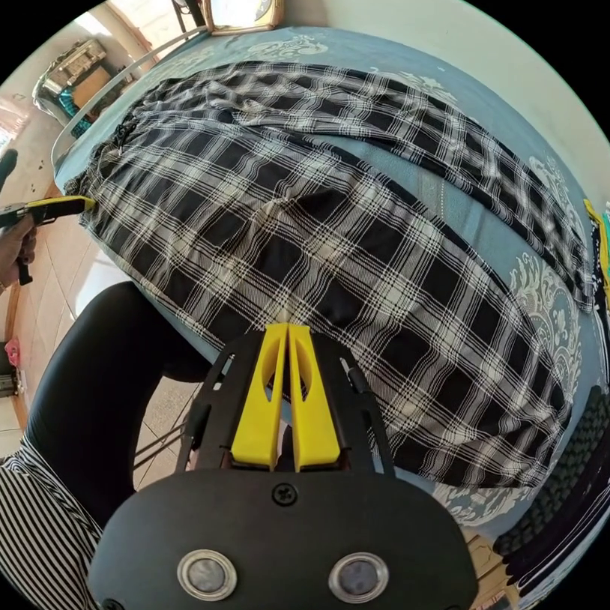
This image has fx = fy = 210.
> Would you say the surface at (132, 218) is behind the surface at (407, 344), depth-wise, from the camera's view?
yes
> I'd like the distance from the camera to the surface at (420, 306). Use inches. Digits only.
7.9
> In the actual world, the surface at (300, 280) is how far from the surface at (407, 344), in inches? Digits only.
4.9
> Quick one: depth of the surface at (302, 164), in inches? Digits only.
9.3
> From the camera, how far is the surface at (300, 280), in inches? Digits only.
8.3
